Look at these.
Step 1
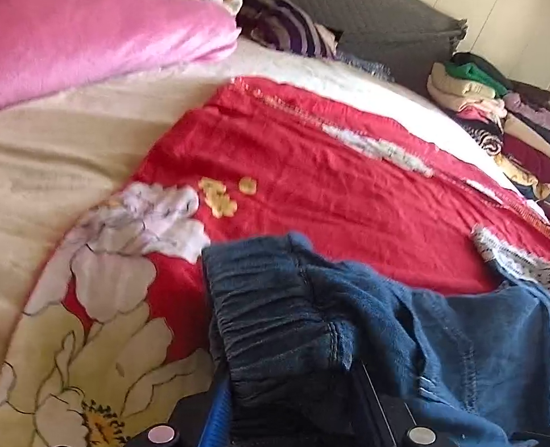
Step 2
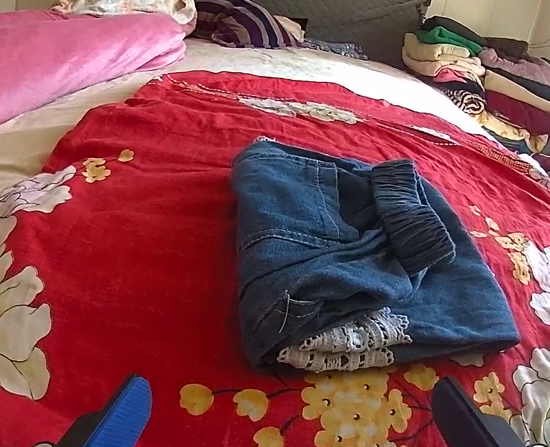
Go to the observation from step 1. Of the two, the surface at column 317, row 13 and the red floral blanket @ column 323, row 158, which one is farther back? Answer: The surface at column 317, row 13
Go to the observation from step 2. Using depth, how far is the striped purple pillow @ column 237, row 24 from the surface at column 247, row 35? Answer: 0.079 metres
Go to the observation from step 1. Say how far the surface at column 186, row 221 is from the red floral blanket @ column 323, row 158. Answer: 0.193 metres
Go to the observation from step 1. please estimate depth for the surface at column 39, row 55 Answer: 0.343 metres
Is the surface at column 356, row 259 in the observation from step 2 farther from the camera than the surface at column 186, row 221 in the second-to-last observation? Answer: No
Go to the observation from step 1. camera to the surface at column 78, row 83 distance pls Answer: 0.433 metres
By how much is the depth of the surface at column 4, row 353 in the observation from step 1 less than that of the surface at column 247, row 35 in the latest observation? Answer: 1.245 metres
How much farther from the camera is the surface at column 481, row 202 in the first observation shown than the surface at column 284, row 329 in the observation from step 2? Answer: 0.380 metres
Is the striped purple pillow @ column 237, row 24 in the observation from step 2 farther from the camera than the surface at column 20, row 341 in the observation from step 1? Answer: Yes
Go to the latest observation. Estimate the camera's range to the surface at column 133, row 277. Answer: 0.197 metres
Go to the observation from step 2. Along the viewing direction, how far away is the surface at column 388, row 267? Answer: 0.177 metres
